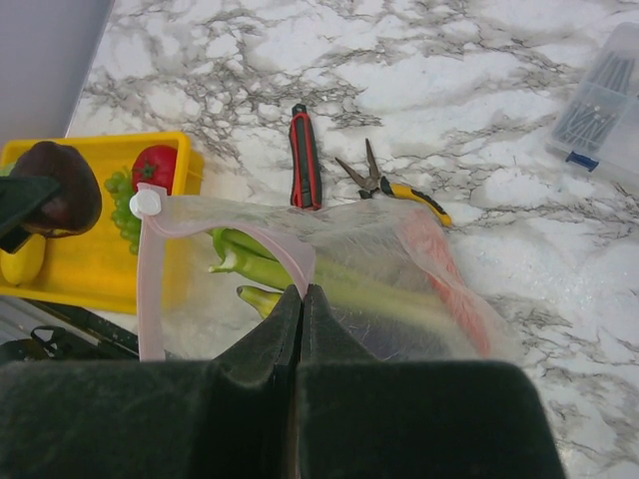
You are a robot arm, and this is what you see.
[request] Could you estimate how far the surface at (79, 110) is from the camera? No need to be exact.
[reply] 68cm
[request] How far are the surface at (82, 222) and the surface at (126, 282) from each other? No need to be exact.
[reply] 26cm
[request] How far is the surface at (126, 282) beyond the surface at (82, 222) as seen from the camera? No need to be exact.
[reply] 24cm
